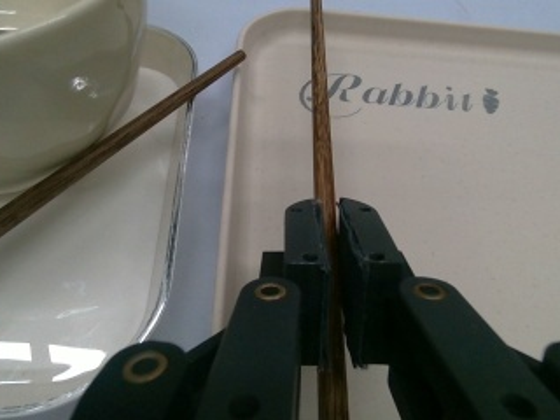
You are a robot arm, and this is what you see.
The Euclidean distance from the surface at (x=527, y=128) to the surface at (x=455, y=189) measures 60 mm.
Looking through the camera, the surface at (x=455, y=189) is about 151 mm away.
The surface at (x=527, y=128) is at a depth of 175 mm.
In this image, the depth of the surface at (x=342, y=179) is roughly 150 mm.
